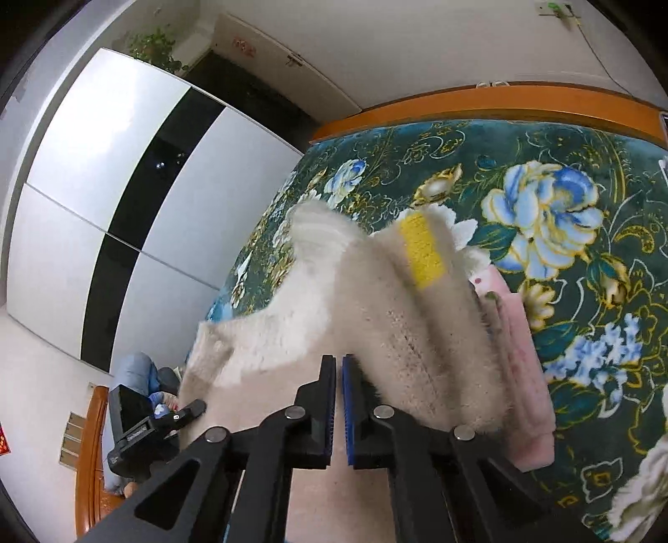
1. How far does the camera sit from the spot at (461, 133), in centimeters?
44.5 cm.
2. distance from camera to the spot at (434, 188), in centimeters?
45.6 cm.
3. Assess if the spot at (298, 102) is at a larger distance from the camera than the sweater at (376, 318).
Yes.
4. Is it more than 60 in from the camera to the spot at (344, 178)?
No.
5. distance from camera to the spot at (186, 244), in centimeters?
134.4 cm.
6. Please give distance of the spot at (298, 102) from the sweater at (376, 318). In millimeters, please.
3164 mm.
